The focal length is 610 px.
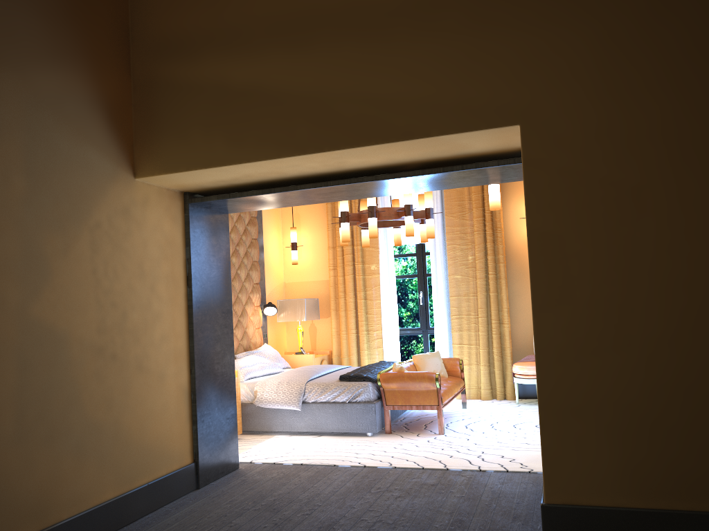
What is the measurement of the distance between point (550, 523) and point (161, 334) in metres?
2.73

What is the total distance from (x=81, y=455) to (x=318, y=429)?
9.61 feet

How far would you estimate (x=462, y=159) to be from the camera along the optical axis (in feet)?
13.2

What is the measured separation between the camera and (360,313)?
8377 mm

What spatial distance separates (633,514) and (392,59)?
108 inches

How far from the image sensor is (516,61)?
3.31m

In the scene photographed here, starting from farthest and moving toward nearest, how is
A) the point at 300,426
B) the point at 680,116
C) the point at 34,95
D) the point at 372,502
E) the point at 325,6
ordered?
the point at 300,426
the point at 372,502
the point at 325,6
the point at 34,95
the point at 680,116

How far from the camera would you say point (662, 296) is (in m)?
3.05

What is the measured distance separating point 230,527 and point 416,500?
119 cm

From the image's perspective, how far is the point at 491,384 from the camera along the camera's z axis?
25.8 feet

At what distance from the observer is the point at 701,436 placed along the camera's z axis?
2.97m

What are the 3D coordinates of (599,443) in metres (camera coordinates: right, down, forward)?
(1.25, 0.84, 3.12)

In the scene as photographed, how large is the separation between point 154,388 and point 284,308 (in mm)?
4118

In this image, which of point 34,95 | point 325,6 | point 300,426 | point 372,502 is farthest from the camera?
point 300,426

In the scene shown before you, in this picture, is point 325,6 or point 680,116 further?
point 325,6

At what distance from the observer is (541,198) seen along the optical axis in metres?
3.25

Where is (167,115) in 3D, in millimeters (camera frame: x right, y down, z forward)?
(-1226, -1066, 4020)

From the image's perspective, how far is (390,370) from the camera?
21.0 ft

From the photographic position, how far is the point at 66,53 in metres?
3.57

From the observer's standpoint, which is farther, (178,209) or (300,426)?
(300,426)

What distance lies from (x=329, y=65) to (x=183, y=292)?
1.97m

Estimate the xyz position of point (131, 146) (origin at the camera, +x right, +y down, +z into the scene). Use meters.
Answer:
(-1.48, -0.88, 4.08)

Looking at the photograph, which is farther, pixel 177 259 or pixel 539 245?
pixel 177 259
